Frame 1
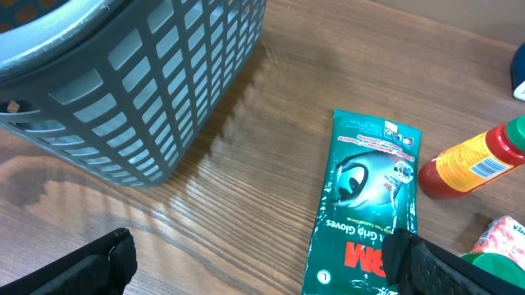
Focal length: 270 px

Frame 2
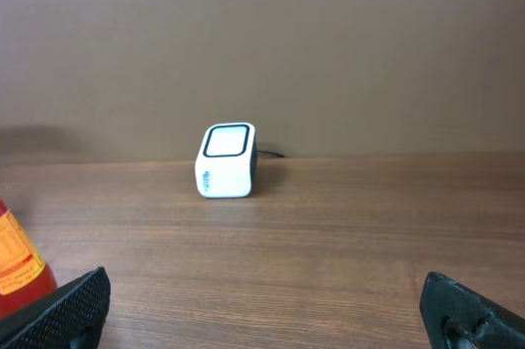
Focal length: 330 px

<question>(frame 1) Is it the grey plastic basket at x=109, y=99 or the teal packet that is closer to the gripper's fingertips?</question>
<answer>the grey plastic basket</answer>
